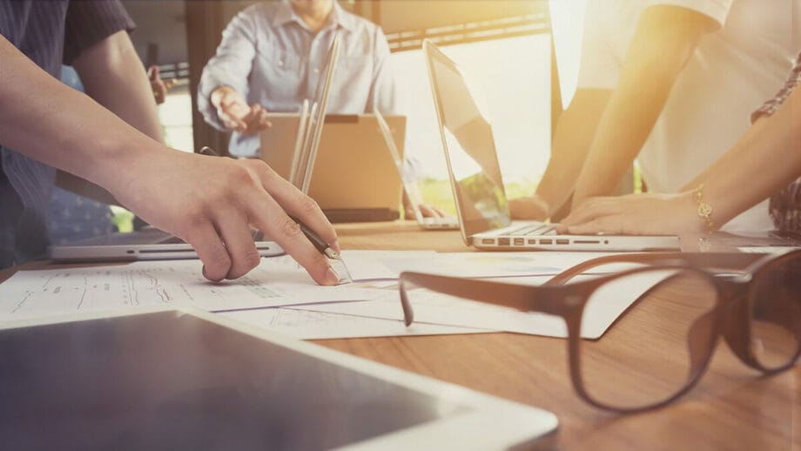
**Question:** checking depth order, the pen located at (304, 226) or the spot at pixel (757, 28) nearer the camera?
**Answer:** pen located at (304, 226)

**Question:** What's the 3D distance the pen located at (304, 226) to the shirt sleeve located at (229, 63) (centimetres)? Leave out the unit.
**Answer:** 151.0

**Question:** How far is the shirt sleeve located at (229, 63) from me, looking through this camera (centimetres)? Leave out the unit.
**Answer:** 207.8

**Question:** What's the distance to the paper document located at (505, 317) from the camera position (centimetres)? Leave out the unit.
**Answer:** 52.3

